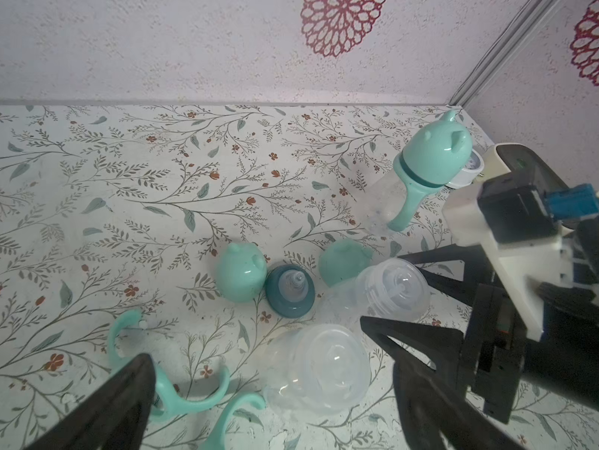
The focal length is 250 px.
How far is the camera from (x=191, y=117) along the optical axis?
448 millimetres

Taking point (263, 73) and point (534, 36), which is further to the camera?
point (534, 36)

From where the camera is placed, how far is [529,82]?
2.115 feet

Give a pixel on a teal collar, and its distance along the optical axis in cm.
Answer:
(291,290), 30.7 cm

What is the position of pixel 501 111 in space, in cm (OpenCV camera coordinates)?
(52.8, -28.0, 70.4)

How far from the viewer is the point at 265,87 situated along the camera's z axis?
533 mm

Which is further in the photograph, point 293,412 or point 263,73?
point 263,73

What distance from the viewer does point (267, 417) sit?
266 mm

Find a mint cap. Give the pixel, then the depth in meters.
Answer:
[239, 272], 0.283 meters

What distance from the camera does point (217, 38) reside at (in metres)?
0.431

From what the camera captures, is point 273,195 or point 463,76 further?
point 463,76

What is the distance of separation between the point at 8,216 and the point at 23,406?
0.700ft

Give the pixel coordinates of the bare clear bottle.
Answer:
(317,369)

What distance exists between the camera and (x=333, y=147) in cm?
50.5

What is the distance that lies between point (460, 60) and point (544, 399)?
26.77 inches

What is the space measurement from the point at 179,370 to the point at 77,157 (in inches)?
12.88

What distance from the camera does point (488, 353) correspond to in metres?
0.173

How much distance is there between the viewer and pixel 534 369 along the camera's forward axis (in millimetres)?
164

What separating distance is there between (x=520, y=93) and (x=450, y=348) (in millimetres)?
757

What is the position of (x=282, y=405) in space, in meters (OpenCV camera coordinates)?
(-0.020, 0.182, 0.272)
